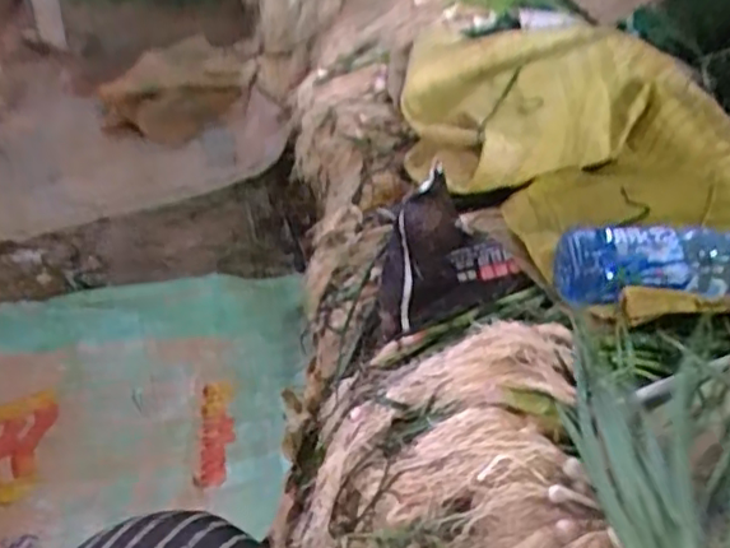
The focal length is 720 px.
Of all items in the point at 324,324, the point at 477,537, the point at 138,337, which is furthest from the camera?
the point at 138,337

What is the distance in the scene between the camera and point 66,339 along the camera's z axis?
119.5 centimetres

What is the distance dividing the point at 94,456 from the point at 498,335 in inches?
25.20

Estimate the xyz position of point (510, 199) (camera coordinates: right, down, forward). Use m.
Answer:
(0.175, -0.090, 0.880)

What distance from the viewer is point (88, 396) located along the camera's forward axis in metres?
1.063

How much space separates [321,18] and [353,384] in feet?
2.636

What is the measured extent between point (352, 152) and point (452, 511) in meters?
0.651

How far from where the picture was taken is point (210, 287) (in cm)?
129.4

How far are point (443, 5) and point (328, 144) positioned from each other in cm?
27.0

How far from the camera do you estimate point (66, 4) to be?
5.942 ft

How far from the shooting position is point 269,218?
62.59 inches

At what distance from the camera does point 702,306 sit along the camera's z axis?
65.7cm

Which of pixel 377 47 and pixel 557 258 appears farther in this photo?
pixel 377 47

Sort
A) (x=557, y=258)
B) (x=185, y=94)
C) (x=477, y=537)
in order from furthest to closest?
(x=185, y=94), (x=557, y=258), (x=477, y=537)

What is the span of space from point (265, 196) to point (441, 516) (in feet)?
3.571

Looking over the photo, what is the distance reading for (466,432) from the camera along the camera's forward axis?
1.995 feet

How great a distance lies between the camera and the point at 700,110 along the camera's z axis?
0.946 meters

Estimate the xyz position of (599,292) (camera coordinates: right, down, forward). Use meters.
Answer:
(0.223, 0.018, 0.697)

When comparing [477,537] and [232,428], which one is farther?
[232,428]

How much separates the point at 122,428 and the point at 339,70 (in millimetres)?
656

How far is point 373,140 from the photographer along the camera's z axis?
1103mm

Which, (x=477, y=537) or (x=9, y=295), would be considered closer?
(x=477, y=537)

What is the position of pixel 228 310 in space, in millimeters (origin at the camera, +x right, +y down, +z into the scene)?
(-236, 63, 1244)
